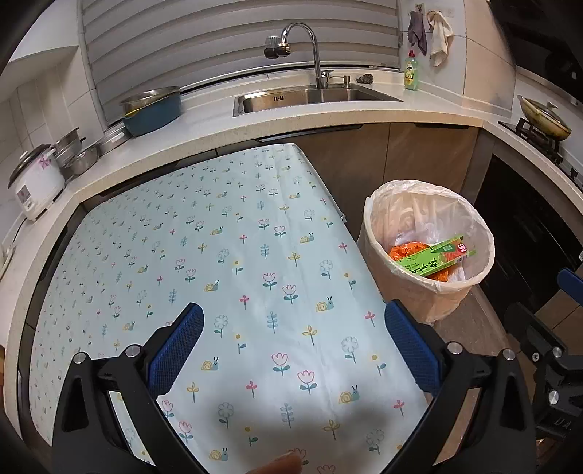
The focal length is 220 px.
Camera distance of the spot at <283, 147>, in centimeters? 50.9 centimeters or so.
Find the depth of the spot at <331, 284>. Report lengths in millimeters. Somewhere near 241 millimeters.
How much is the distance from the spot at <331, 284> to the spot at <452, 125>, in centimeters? Roughly 78.4 centimeters.
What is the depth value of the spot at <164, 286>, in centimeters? Estimated at 26.3 centimeters.
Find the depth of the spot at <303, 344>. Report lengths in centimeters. The spot at <303, 344> sits about 19.8 centimeters away.
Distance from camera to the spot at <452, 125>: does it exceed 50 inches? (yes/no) no
